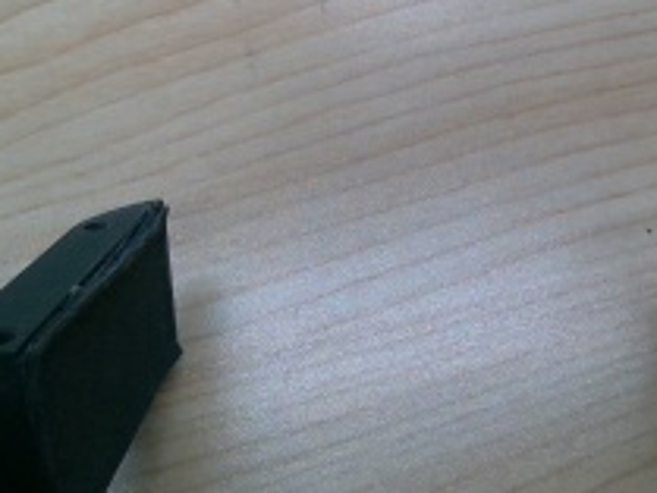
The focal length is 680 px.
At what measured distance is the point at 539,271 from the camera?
0.106 meters

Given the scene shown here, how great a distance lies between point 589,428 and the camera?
95 millimetres

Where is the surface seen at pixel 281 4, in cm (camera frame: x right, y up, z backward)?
(-0.9, 4.7, -13.2)

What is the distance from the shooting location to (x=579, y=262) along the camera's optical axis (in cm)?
10.6

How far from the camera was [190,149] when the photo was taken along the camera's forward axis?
0.119 metres

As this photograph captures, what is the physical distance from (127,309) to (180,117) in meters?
0.052

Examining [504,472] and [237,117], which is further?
[237,117]

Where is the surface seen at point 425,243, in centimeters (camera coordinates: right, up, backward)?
(1.6, 0.1, -10.9)

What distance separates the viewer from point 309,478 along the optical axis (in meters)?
0.095

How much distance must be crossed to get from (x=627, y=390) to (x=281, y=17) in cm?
9.0

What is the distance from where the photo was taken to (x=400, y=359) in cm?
10.2

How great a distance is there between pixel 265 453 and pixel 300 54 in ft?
0.232

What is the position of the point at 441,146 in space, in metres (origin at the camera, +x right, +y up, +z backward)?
(0.020, 0.017, -0.116)

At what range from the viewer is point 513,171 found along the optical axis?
0.114 meters

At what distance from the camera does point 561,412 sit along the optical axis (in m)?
0.096

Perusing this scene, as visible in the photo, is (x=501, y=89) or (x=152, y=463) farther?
(x=501, y=89)

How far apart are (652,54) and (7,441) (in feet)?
0.390

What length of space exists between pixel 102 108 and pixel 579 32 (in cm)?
9.0

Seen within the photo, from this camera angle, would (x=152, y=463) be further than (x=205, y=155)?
No

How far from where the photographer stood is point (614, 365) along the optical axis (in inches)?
3.88

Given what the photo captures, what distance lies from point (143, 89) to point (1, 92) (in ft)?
0.084
